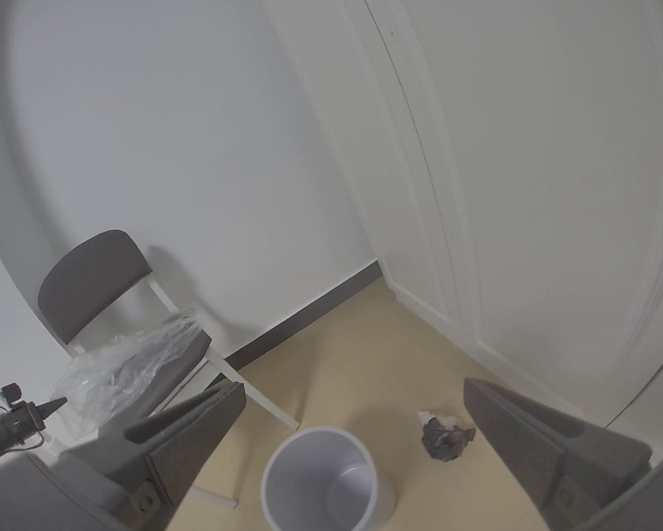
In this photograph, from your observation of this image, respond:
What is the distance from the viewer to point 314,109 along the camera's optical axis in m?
0.609

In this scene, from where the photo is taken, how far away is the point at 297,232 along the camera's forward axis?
0.936m

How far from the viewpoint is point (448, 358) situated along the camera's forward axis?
65.2 centimetres

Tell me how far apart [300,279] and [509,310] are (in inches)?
31.17

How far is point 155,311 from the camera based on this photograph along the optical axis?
0.817m

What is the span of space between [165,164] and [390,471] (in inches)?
44.66

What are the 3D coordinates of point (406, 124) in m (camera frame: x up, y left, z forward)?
(0.233, -0.119, 0.343)

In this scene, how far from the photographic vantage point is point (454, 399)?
54.5 centimetres

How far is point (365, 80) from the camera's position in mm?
358

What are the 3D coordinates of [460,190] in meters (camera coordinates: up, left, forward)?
(0.116, -0.197, 0.324)

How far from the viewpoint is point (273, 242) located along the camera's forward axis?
0.916 meters

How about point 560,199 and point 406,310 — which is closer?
point 560,199

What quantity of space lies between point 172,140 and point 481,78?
0.881m

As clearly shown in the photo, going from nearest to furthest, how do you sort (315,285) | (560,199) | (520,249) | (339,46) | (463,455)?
(560,199) → (520,249) → (339,46) → (463,455) → (315,285)

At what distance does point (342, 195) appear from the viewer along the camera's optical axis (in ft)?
3.110

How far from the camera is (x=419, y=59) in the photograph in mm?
239

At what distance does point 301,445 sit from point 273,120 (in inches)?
37.75

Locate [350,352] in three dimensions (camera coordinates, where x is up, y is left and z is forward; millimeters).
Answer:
(-323, -70, 857)

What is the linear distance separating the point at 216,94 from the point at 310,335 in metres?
1.005

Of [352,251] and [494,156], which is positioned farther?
[352,251]

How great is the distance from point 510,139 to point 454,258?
10.53 inches

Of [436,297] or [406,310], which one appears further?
[406,310]

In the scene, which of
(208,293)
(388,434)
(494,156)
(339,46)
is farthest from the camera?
(208,293)
